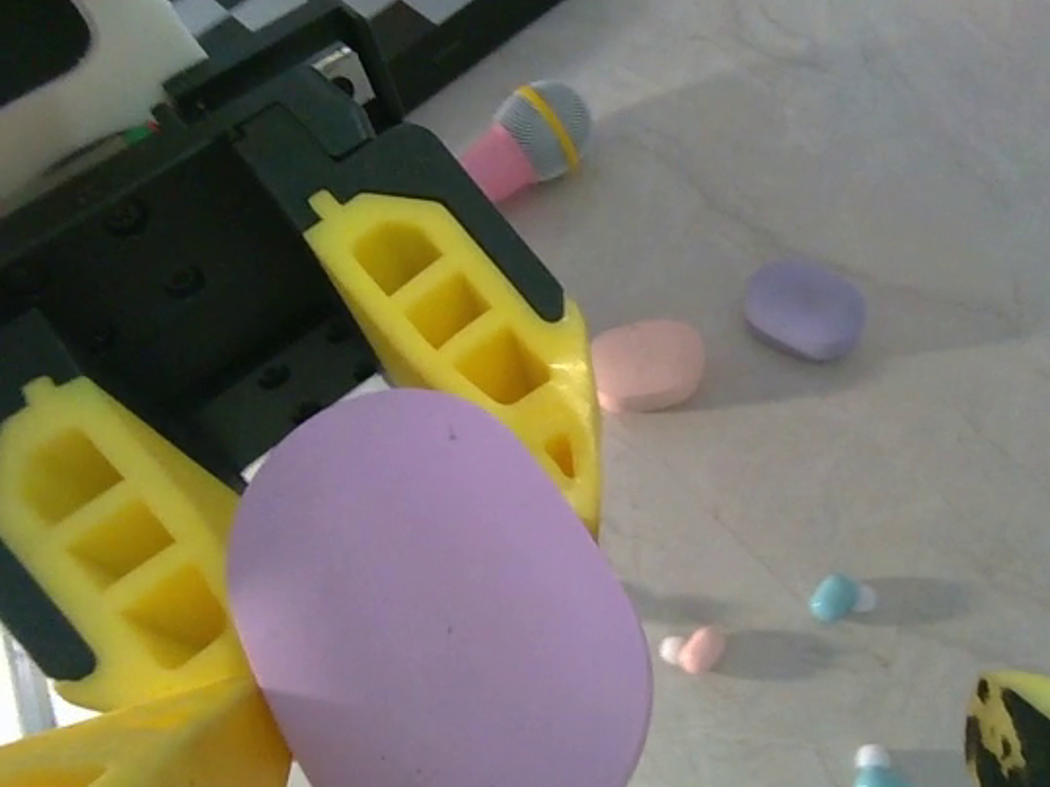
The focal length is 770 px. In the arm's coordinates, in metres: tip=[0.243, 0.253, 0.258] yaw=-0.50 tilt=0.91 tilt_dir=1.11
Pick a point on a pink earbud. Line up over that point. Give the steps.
Pink earbud: at (694, 649)
Going straight down, the gripper lands at: (626, 716)
Error right in the image: about 0.017 m
Error up in the image: about 0.048 m
Image right, in the arm's axes = (cos(yaw), sin(yaw)) = (cos(-0.50), sin(-0.50)) = (0.878, -0.479)
Image up, in the arm's axes = (-sin(yaw), cos(yaw)) = (0.479, 0.878)
Move = error right * image right + error up * image up = 0.017 * (0.878, -0.479) + 0.048 * (0.479, 0.878) = (0.038, 0.034) m
Goal = tip + move = (0.243, 0.253) + (0.038, 0.034) = (0.281, 0.287) m
Length of the move = sqrt(0.038^2 + 0.034^2) = 0.051 m
Lined up to begin with (within 0.02 m)? 0.051 >= 0.02, so no
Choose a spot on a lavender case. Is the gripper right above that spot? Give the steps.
Lavender case: at (439, 630)
Going straight down, the gripper lands at: (626, 716)
Error right in the image: about -0.020 m
Error up in the image: about 0.009 m
Image right, in the arm's axes = (cos(yaw), sin(yaw)) = (cos(-0.50), sin(-0.50)) = (0.878, -0.479)
Image up, in the arm's axes = (-sin(yaw), cos(yaw)) = (0.479, 0.878)
Move = error right * image right + error up * image up = -0.020 * (0.878, -0.479) + 0.009 * (0.479, 0.878) = (-0.013, 0.017) m
Goal = tip + move = (0.243, 0.253) + (-0.013, 0.017) = (0.230, 0.270) m
Length of the move = sqrt((-0.013)^2 + 0.017^2) = 0.021 m
Lined up (within 0.02 m)? 0.021 >= 0.02, so no
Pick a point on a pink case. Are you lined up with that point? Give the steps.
Pink case: at (645, 363)
Going straight down, the gripper lands at: (626, 716)
Error right in the image: about 0.000 m
Error up in the image: about 0.179 m
Image right, in the arm's axes = (cos(yaw), sin(yaw)) = (cos(-0.50), sin(-0.50)) = (0.878, -0.479)
Image up, in the arm's axes = (-sin(yaw), cos(yaw)) = (0.479, 0.878)
Move = error right * image right + error up * image up = 0.000 * (0.878, -0.479) + 0.179 * (0.479, 0.878) = (0.086, 0.157) m
Goal = tip + move = (0.243, 0.253) + (0.086, 0.157) = (0.329, 0.410) m
Length of the move = sqrt(0.086^2 + 0.157^2) = 0.179 m
Lined up (within 0.02 m)? 0.179 >= 0.02, so no
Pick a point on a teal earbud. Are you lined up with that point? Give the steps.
Teal earbud: at (836, 595)
Going straight down, the gripper lands at: (626, 716)
Error right in the image: about 0.078 m
Error up in the image: about 0.069 m
Image right, in the arm's axes = (cos(yaw), sin(yaw)) = (cos(-0.50), sin(-0.50)) = (0.878, -0.479)
Image up, in the arm's axes = (-sin(yaw), cos(yaw)) = (0.479, 0.878)
Move = error right * image right + error up * image up = 0.078 * (0.878, -0.479) + 0.069 * (0.479, 0.878) = (0.102, 0.023) m
Goal = tip + move = (0.243, 0.253) + (0.102, 0.023) = (0.345, 0.276) m
Length of the move = sqrt(0.102^2 + 0.023^2) = 0.105 m
Lined up (within 0.02 m)? 0.105 >= 0.02, so no
